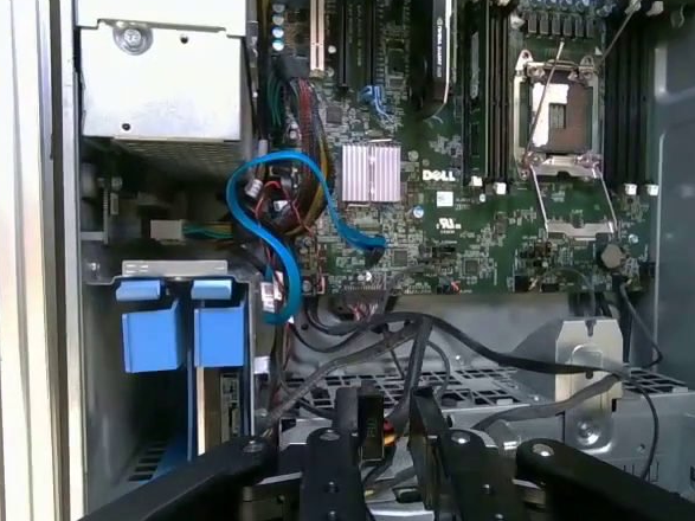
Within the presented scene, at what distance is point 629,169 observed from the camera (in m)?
0.38

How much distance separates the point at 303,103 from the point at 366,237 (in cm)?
11.2

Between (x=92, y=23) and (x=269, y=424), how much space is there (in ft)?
0.63

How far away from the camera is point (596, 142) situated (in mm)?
381

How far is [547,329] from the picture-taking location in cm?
30.8

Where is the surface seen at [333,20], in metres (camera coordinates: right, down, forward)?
(-0.010, -0.173, 0.338)

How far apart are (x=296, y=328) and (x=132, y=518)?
0.897 feet

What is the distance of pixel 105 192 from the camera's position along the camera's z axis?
0.688 ft

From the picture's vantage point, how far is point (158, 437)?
296 millimetres

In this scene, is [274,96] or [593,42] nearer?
[274,96]

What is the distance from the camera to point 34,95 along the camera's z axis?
0.17 m

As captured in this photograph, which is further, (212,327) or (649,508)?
(212,327)

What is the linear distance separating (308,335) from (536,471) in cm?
26.7

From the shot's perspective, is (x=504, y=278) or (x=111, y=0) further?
(x=504, y=278)

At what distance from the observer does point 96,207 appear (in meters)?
0.21

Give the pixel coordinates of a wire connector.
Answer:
(371, 431)

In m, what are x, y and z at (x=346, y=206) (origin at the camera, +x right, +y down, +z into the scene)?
(-0.001, -0.040, 0.347)

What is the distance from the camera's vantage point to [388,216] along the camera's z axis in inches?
13.98

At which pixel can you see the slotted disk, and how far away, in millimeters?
(219,338), 204 millimeters
